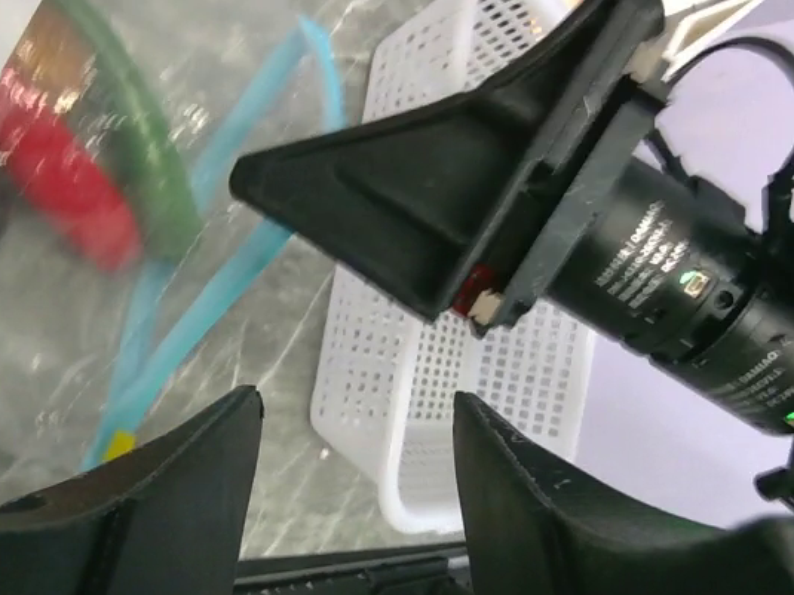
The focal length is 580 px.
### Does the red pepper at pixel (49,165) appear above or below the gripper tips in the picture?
Above.

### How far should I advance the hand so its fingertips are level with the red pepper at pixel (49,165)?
Roughly 114 mm.

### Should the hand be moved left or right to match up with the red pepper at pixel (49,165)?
Left.

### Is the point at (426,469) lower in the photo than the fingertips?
Yes.

